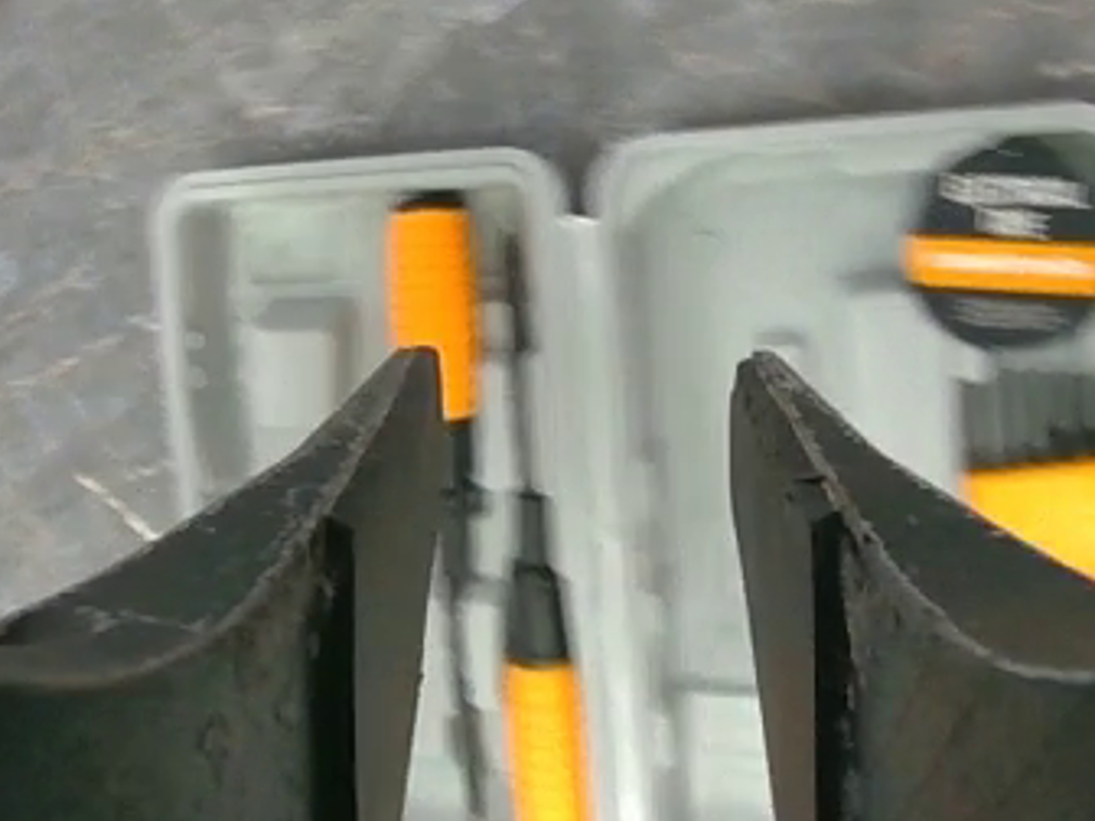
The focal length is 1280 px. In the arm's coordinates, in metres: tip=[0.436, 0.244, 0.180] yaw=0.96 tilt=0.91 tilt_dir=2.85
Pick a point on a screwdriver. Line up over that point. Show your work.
Screwdriver: pixel (545, 715)
Going straight down, the gripper lands at: (838, 281)
Offset right in the image ≈ -0.069 m
Offset up in the image ≈ -0.107 m
Image right, in the arm's axes = (cos(yaw), sin(yaw)) = (cos(0.96), sin(0.96)) = (0.574, 0.819)
Image up, in the arm's axes = (-sin(yaw), cos(yaw)) = (-0.819, 0.574)
Move = offset right · image right + offset up · image up = -0.069 · (0.574, 0.819) + (-0.107) · (-0.819, 0.574) = (0.048, -0.118) m
Target = tip + move = (0.436, 0.244) + (0.048, -0.118) = (0.484, 0.126) m
Distance to move = √(0.048² + (-0.118)²) = 0.127 m
Already lined up (within 0.02 m)? 0.127 ≥ 0.02, so no
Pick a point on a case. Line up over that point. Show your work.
Case: pixel (725, 242)
Going straight down, the gripper lands at: (838, 281)
Offset right in the image ≈ -0.027 m
Offset up in the image ≈ 0.009 m
Image right, in the arm's axes = (cos(yaw), sin(yaw)) = (cos(0.96), sin(0.96)) = (0.574, 0.819)
Image up, in the arm's axes = (-sin(yaw), cos(yaw)) = (-0.819, 0.574)
Move = offset right · image right + offset up · image up = -0.027 · (0.574, 0.819) + 0.009 · (-0.819, 0.574) = (-0.023, -0.017) m
Target = tip + move = (0.436, 0.244) + (-0.023, -0.017) = (0.413, 0.227) m
Distance to move = √((-0.023)² + (-0.017)²) = 0.029 m
Already lined up (within 0.02 m)? 0.029 ≥ 0.02, so no
